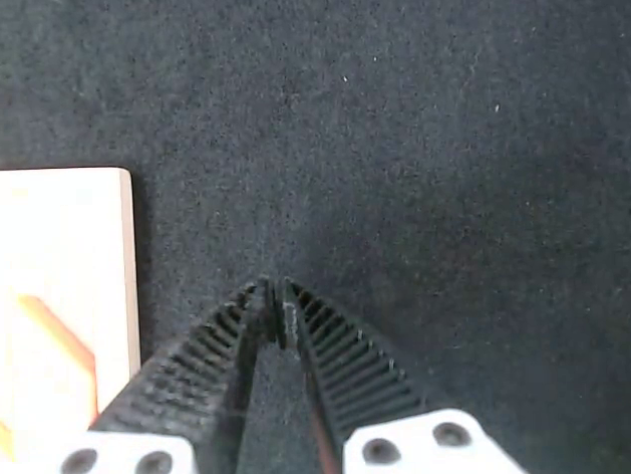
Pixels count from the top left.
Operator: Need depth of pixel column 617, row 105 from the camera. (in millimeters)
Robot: Somewhere near 143 mm.
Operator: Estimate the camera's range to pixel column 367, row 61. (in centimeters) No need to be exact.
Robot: About 14 cm from the camera.
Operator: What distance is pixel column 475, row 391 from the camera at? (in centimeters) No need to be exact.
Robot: About 15 cm from the camera.
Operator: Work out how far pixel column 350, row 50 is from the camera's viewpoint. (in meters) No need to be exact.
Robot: Pixel column 350, row 50 sits about 0.14 m away.
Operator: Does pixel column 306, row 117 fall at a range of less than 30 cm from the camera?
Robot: yes
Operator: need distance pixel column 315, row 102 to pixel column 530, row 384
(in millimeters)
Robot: It's about 112 mm.
